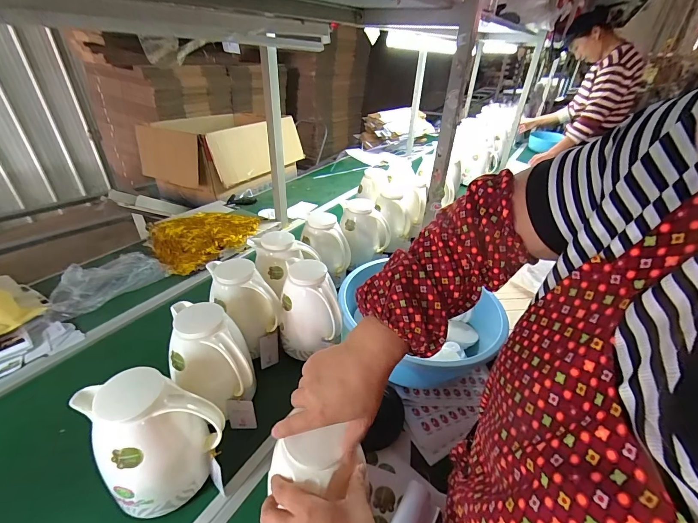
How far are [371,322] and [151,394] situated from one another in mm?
328

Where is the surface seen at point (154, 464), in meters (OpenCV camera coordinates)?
(-0.274, 0.286, 0.461)

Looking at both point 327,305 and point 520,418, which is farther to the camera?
point 327,305

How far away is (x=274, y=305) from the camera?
0.71m

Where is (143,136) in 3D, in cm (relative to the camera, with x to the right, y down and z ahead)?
(-86.4, -52.4, 137.8)

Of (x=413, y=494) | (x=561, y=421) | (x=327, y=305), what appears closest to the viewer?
(x=561, y=421)

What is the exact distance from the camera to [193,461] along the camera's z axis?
0.50 metres

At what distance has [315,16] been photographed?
0.70 meters

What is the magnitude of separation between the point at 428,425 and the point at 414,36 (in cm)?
131.2

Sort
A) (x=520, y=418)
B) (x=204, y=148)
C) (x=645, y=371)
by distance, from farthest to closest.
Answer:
(x=204, y=148) → (x=520, y=418) → (x=645, y=371)

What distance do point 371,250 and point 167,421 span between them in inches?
27.62

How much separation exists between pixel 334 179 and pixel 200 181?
75.8 centimetres

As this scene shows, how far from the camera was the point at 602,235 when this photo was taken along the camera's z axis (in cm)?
26.1

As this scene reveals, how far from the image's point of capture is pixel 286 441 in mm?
381

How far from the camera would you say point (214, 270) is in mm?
706

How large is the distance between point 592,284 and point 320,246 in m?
0.71

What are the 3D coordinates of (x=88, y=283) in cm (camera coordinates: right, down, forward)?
(-70.3, 5.8, 88.3)

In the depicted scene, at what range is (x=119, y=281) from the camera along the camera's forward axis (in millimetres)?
915

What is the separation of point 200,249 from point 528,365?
0.98 metres

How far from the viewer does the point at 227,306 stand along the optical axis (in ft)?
2.20

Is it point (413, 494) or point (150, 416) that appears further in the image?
point (413, 494)

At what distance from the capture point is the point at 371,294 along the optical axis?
37.6cm
